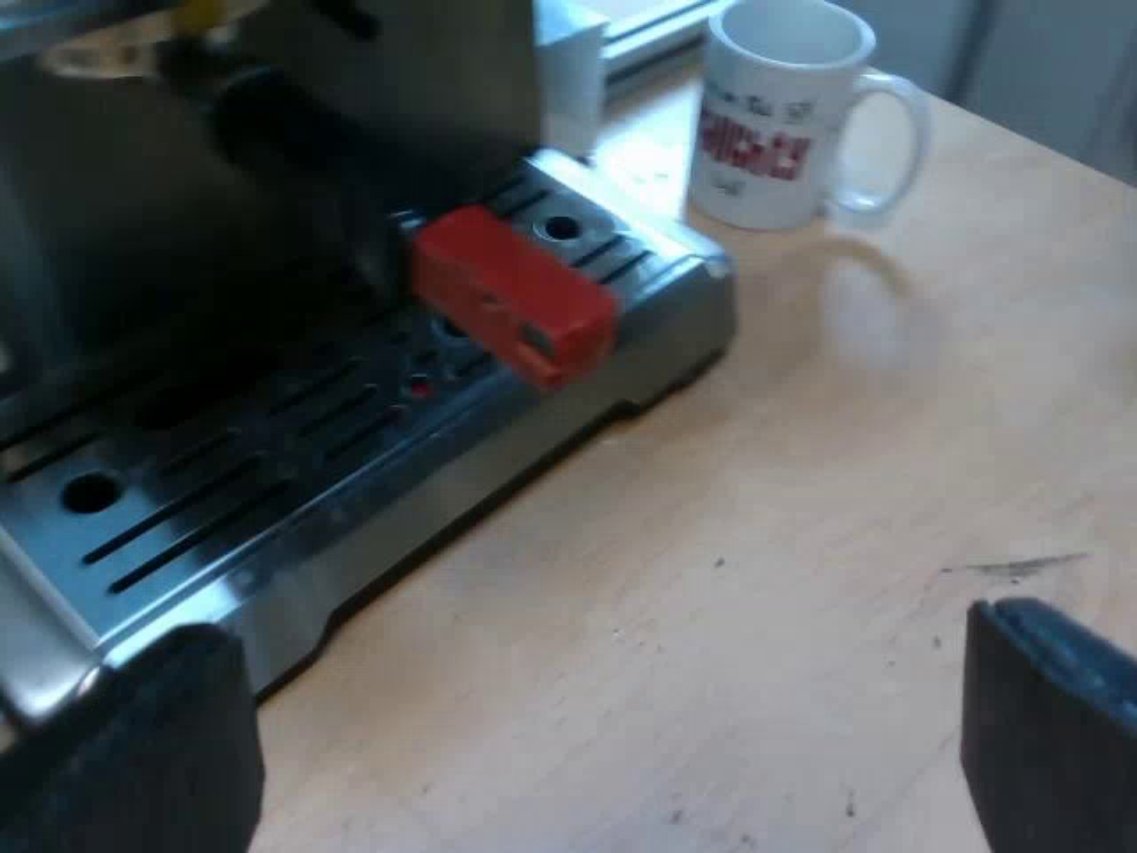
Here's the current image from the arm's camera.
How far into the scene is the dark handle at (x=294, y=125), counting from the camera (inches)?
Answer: Roughly 10.0 inches.
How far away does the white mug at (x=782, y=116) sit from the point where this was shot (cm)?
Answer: Roughly 53.0 centimeters.
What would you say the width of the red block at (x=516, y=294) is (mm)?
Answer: Roughly 24 millimeters.
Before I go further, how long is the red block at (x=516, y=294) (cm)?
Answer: Roughly 4.8 centimeters.
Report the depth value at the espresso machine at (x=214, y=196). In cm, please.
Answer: Roughly 40.3 centimeters.
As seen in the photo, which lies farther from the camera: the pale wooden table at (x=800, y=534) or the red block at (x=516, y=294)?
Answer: The pale wooden table.
